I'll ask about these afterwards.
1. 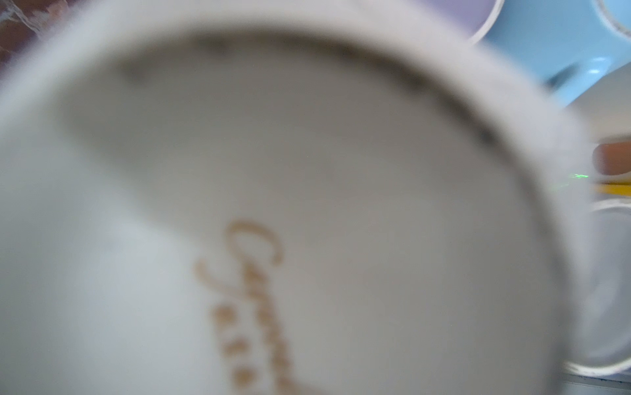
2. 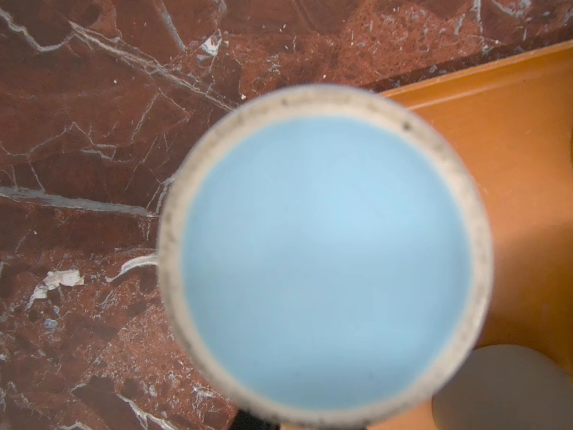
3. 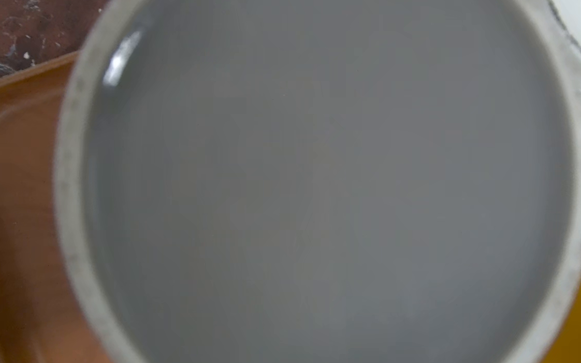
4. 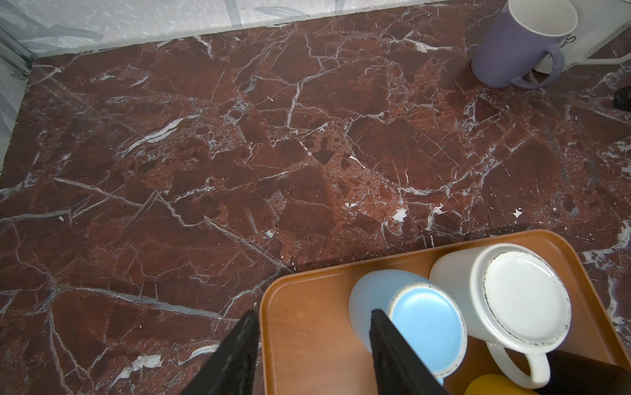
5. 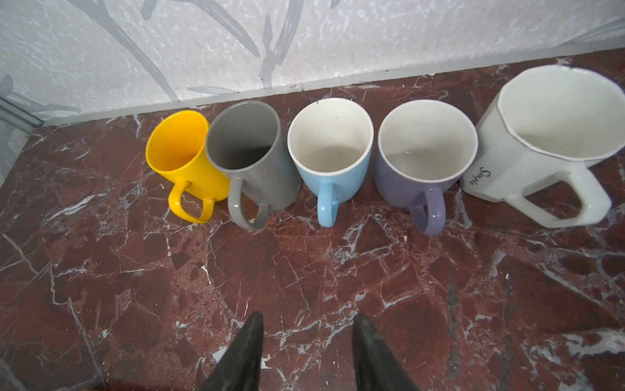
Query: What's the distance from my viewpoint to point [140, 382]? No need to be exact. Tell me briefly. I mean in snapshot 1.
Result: Measured from the camera, point [140, 382] is 0.09 meters away.
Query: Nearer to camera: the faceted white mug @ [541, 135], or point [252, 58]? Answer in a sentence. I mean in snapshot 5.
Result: Of the faceted white mug @ [541, 135] and point [252, 58], the one in front from the camera's view is the faceted white mug @ [541, 135].
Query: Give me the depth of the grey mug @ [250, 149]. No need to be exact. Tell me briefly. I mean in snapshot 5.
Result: The depth at the grey mug @ [250, 149] is 0.27 meters.
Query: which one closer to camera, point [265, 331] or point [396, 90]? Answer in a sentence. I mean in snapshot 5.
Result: Between point [265, 331] and point [396, 90], the lens is nearest to point [265, 331].
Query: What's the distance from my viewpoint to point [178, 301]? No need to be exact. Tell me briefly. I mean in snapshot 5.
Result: The depth at point [178, 301] is 0.29 meters.
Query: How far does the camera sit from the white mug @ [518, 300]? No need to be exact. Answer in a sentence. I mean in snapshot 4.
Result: Relative to the camera, the white mug @ [518, 300] sits at a depth of 0.19 meters.
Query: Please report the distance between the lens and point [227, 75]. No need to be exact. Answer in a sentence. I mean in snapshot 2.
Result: Seen from the camera, point [227, 75] lies at a depth of 0.15 meters.
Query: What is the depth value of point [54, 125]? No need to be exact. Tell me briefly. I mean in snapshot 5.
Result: From the lens, point [54, 125] is about 0.49 meters away.
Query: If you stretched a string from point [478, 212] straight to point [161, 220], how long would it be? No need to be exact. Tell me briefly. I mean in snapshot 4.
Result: Between point [478, 212] and point [161, 220], the distance is 0.42 meters.
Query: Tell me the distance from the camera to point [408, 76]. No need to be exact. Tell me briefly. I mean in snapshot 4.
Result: Point [408, 76] is at a depth of 0.37 meters.
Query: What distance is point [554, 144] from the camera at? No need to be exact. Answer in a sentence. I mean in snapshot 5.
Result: The distance from the camera to point [554, 144] comes out to 0.21 meters.
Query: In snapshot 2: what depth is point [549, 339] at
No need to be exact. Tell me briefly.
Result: The depth of point [549, 339] is 0.13 meters.
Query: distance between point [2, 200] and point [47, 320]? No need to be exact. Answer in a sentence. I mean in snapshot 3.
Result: A straight line from point [2, 200] to point [47, 320] would be 0.05 meters long.
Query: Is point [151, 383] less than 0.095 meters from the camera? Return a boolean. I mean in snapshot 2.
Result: false
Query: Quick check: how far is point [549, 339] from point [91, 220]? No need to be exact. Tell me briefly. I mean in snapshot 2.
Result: The distance from point [549, 339] to point [91, 220] is 0.30 meters.
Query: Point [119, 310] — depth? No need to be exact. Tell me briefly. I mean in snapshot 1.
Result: Point [119, 310] is at a depth of 0.08 meters.
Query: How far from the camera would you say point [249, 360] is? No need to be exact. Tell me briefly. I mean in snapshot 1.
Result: The depth of point [249, 360] is 0.09 meters.
